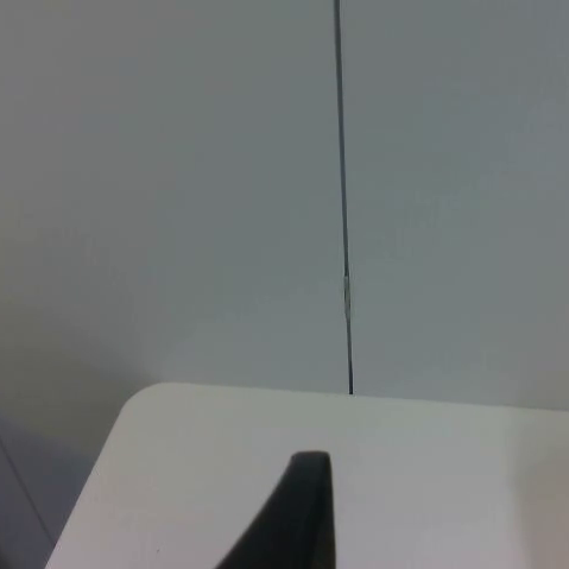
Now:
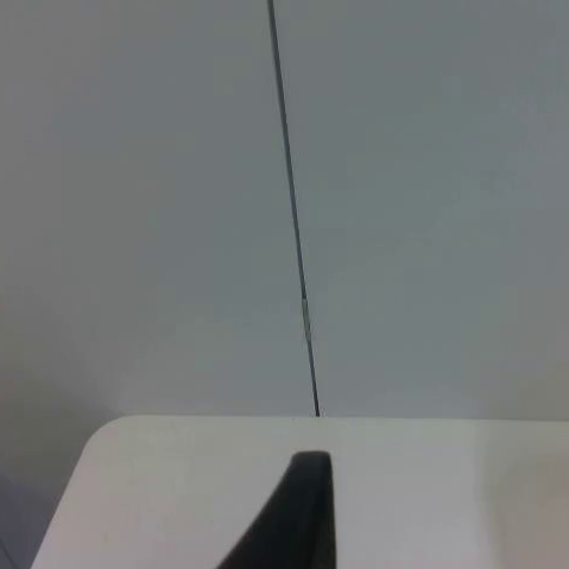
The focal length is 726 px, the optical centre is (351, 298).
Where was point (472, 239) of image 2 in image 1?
[521, 224]
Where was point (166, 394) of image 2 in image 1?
[203, 365]
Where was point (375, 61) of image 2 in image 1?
[437, 37]
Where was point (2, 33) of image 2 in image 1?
out of view
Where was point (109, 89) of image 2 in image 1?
[168, 56]
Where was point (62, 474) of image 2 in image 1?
[96, 437]
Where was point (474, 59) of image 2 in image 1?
[538, 40]
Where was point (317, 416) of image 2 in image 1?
[351, 394]
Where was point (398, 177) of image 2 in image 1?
[450, 158]
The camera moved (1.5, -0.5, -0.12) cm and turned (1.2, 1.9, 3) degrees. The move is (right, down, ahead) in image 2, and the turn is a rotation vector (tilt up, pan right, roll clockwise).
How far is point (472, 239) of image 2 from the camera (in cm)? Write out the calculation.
Same point in image 1: (521, 224)
Lens distortion: small
Corrected for the turn = (521, 224) rotated by (-1.2, -1.9, -3) degrees = (492, 232)
Disparity in x = 492 − 472 = 20 px
Pixels from centre = 492 − 351 = 141 px
Depth = (focal length × move right − pixels from centre × move ahead) ÷ disparity = (726 × 1.5 − 141 × (-0.12)) ÷ 20 = (1089 − (-16.92)) ÷ 20 = 1105.92 ÷ 20 = 55.3 cm
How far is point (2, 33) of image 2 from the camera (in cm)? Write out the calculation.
Same point in image 1: out of view, so can't triangulate
Estimated depth ≈ 47.5 cm
